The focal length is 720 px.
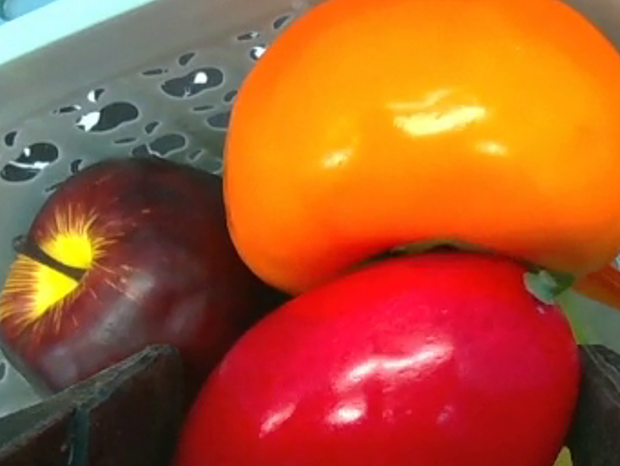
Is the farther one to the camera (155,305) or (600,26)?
(155,305)

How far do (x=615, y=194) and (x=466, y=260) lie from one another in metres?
0.028

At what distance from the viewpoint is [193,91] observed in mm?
170

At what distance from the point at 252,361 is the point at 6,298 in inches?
2.82

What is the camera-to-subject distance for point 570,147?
0.377 ft

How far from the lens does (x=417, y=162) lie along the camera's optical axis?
0.119 meters

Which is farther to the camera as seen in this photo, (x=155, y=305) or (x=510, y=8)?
(x=155, y=305)

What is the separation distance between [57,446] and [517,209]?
0.256 feet

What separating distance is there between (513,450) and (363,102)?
2.51 inches

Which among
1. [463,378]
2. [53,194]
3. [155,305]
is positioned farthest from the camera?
[53,194]

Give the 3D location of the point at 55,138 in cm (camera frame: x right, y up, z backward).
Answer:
(-5.6, 2.1, -17.0)

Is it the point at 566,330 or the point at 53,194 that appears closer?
the point at 566,330

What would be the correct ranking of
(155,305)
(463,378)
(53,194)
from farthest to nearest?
(53,194), (155,305), (463,378)

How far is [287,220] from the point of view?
0.131 meters

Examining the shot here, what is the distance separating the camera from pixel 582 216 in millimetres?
119

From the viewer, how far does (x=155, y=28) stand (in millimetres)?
143

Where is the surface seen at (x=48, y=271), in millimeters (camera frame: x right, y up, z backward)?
(-56, -9, -163)

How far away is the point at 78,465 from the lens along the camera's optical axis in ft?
0.338

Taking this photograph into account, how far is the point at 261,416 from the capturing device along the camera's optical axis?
0.388ft

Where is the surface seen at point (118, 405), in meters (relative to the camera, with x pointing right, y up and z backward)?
(-0.030, -0.028, -0.118)

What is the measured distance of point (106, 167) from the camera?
17.1cm
